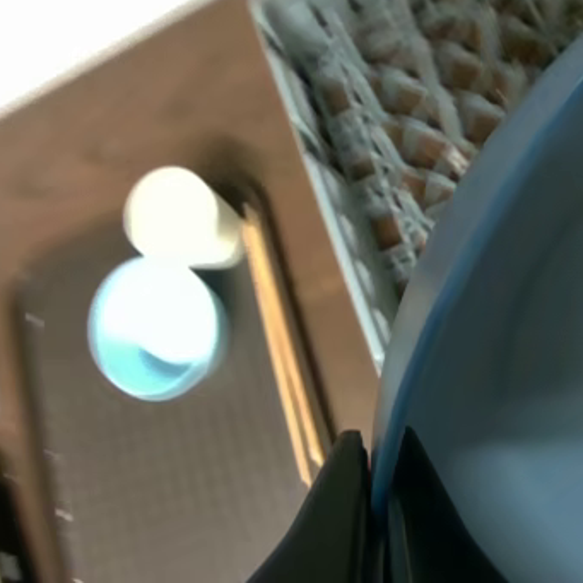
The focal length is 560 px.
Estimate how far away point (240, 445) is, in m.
0.49
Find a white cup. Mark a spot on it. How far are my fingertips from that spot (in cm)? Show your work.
Where the fingertips would meet: pixel (364, 476), depth: about 9.5 cm
White cup: pixel (183, 224), depth: about 45.3 cm
Ahead = object depth - fingertip depth = 45.3 - 9.5 = 35.8 cm
Right of the fingertips: about -14.8 cm
Down from the fingertips: about -7.4 cm
Distance = sqrt(ahead^2 + right^2 + down^2) = sqrt(35.8^2 + (-14.8)^2 + (-7.4)^2) = 39.4 cm
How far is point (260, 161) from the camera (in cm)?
53.6
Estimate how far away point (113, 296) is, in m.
0.51
